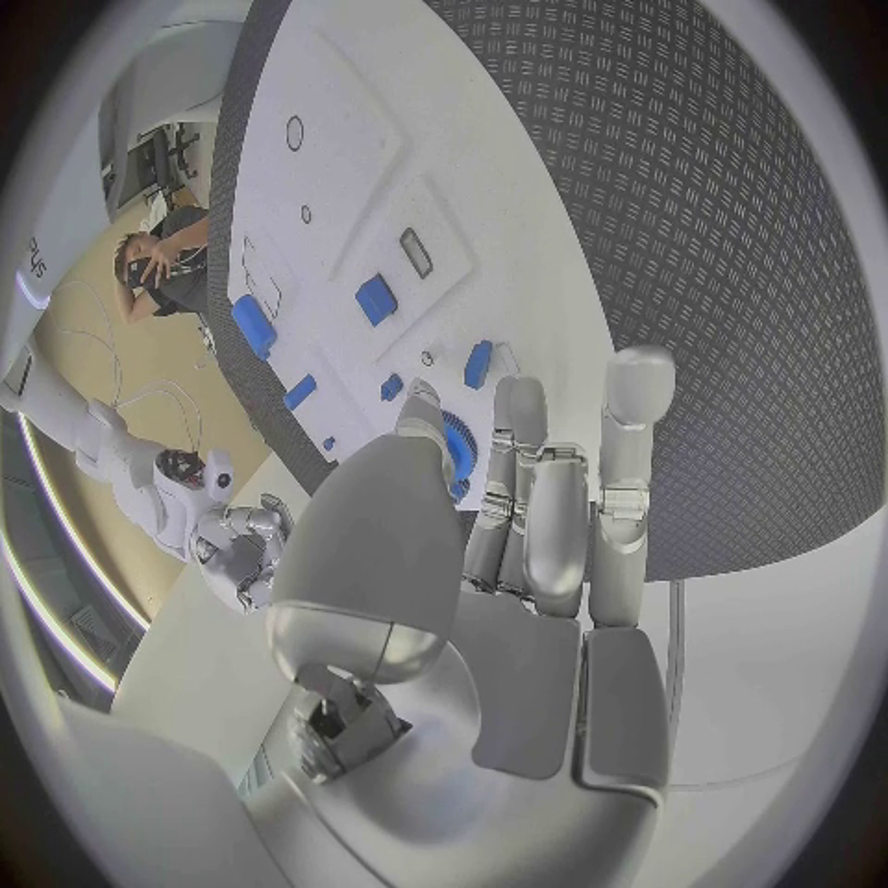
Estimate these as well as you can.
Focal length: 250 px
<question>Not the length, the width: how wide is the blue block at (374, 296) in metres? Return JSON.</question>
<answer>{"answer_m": 0.020}</answer>
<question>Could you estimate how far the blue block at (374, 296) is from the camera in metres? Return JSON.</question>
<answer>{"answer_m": 0.140}</answer>
